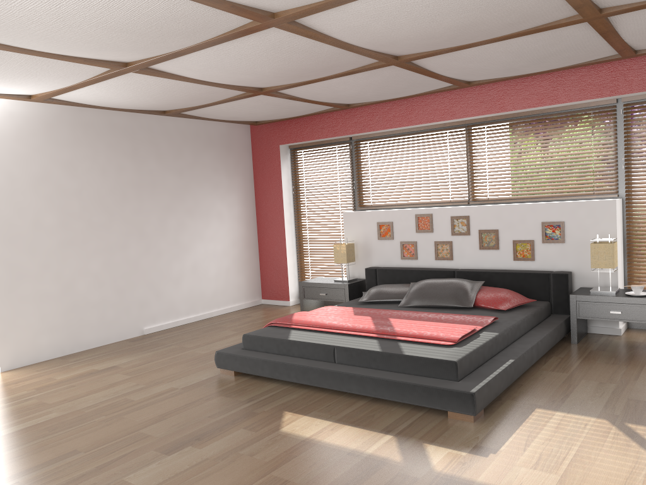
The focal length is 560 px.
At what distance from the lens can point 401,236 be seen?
6.17 meters

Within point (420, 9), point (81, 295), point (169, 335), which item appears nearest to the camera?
point (420, 9)

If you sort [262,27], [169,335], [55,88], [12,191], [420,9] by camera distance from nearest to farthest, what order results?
1. [420,9]
2. [262,27]
3. [55,88]
4. [12,191]
5. [169,335]

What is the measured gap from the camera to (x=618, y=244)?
16.3ft

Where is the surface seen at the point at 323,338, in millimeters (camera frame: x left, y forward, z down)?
(-7, 4220, 721)

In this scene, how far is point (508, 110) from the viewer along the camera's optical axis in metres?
5.45

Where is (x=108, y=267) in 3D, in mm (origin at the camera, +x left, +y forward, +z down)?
(2230, 5824, 259)

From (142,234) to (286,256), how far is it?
194 cm

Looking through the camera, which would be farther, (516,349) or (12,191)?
(12,191)

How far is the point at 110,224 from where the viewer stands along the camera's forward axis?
19.2 ft

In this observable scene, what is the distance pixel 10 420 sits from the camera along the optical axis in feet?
12.3

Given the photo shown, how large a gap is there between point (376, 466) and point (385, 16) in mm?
2402

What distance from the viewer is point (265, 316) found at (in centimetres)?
680

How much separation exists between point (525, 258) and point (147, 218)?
3997 mm

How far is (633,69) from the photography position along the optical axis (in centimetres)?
479

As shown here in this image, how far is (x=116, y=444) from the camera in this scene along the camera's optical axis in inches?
128

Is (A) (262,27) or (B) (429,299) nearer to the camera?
(A) (262,27)

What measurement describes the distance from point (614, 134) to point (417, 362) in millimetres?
3081

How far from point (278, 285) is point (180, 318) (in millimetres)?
1441

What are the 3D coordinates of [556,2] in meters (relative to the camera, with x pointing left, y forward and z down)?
(-1.31, 3.15, -1.35)

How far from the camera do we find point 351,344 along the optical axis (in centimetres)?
398

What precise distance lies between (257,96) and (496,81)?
2.27 meters
